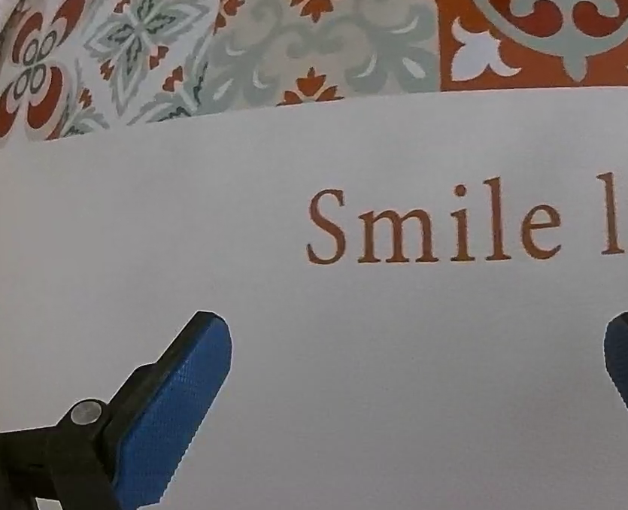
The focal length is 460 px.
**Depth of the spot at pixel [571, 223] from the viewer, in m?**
Around 0.124 m.

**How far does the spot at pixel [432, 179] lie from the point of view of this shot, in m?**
Around 0.140 m.

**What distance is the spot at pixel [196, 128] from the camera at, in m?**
Around 0.174 m.

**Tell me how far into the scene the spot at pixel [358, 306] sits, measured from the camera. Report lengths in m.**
Around 0.147 m.

